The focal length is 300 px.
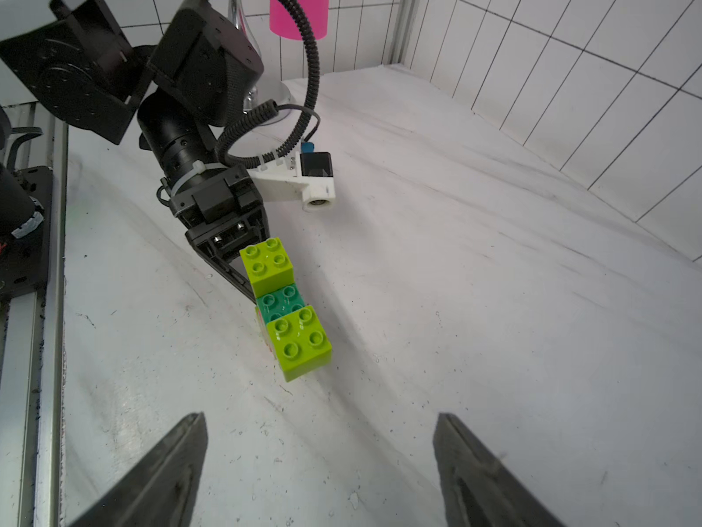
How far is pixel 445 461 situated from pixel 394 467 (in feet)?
0.557

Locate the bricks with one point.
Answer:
(285, 310)

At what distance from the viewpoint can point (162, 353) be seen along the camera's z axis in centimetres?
25.8

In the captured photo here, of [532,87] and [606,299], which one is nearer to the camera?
[606,299]

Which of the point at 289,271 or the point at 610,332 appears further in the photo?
the point at 610,332

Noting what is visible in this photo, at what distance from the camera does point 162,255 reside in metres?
0.322

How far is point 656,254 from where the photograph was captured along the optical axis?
0.435 m

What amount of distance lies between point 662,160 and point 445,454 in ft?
1.787

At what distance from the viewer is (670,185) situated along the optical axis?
1.421ft

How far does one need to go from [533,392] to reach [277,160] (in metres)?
0.314

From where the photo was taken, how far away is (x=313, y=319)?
0.183 m

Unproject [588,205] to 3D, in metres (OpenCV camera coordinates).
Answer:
(0.359, -0.083, 0.488)

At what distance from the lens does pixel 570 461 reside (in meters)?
0.258

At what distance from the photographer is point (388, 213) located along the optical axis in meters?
0.417

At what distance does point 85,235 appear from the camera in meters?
0.323

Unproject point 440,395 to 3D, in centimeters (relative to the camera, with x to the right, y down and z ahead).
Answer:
(7.8, 11.0, 27.4)

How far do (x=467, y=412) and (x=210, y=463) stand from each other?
0.215m

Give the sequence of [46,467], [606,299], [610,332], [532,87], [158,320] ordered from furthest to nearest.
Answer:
[532,87] → [606,299] → [610,332] → [158,320] → [46,467]
